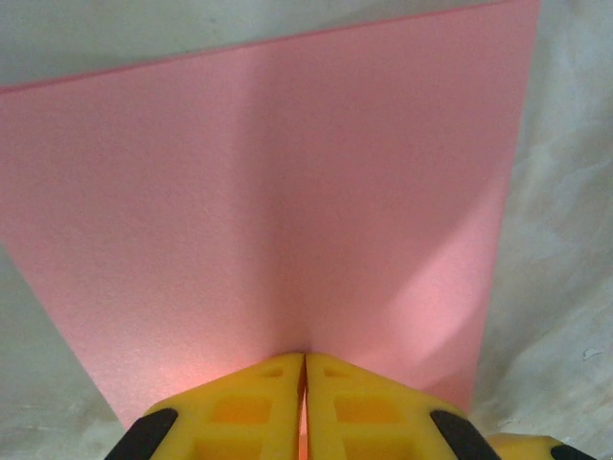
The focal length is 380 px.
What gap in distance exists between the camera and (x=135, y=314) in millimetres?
68

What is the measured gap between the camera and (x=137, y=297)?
0.07m

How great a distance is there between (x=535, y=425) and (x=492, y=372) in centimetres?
7.1

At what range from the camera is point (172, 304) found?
0.07m

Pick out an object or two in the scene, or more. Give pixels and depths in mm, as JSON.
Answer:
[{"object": "sheet", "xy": [287, 192], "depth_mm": 70}]

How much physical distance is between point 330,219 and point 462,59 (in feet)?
0.14

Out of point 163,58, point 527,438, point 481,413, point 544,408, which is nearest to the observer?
point 163,58

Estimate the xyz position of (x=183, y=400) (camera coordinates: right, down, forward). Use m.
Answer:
(-0.021, 0.030, 0.067)

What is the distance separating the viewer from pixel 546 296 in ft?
0.42

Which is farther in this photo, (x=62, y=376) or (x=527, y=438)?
(x=527, y=438)

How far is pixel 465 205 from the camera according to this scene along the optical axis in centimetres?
9.2

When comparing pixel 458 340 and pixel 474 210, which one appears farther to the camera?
pixel 458 340

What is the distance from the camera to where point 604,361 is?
0.18 m

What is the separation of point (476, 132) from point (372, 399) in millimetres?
61

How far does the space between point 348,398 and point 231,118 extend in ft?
0.18

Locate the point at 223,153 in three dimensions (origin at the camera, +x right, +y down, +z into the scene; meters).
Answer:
(-0.013, -0.013, 0.062)

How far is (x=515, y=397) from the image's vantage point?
15.4 centimetres

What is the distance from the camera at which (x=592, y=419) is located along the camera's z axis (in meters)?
0.21
